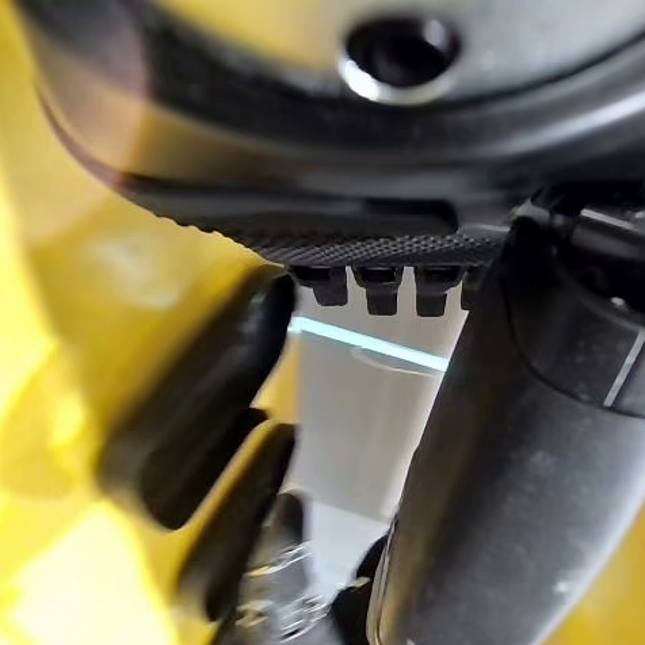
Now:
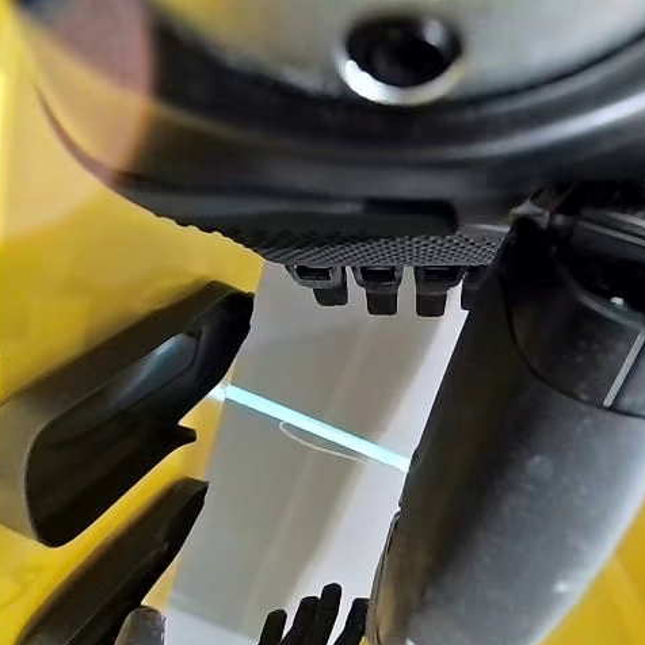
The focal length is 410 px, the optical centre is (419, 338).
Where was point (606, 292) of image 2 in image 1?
on the gripper
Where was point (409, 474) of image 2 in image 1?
on the gripper
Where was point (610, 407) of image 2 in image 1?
on the gripper
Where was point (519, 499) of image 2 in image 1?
on the gripper
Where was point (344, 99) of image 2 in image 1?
on the gripper
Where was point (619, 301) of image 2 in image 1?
on the gripper
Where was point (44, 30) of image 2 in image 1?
on the gripper
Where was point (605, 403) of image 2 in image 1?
on the gripper
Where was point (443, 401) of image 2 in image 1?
on the gripper
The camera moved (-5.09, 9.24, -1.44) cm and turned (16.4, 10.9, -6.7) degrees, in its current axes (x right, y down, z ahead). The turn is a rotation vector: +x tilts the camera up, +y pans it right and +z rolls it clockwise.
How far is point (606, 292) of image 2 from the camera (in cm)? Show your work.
In image 1: it moves with the camera, so can't triangulate
Depth ~ 6.0 cm
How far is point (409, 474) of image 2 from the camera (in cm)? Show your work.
In image 1: it moves with the camera, so can't triangulate
Depth ~ 9.0 cm
